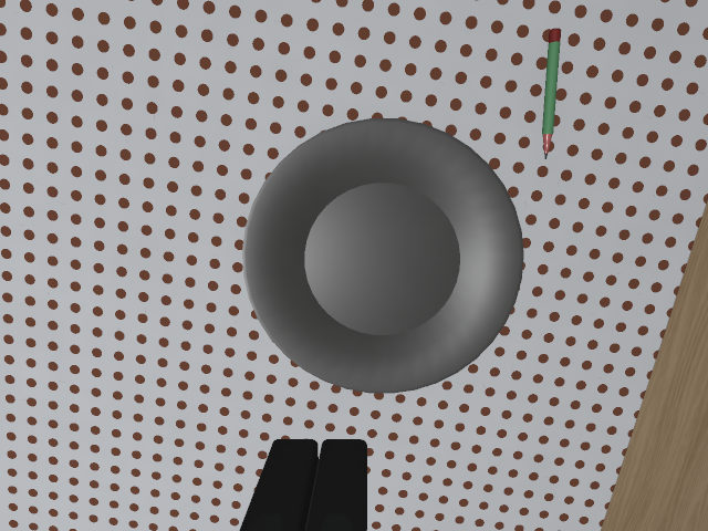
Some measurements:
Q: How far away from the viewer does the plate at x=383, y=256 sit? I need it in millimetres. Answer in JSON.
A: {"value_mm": 379}
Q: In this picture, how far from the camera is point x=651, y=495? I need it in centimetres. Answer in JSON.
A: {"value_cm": 115.5}
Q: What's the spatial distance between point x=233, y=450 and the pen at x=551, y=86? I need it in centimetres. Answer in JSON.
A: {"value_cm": 43.8}
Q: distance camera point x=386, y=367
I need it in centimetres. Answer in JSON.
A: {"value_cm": 39.2}
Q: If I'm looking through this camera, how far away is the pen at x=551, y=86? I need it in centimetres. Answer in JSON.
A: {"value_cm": 33.7}
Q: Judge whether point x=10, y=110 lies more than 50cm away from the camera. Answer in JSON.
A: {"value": false}
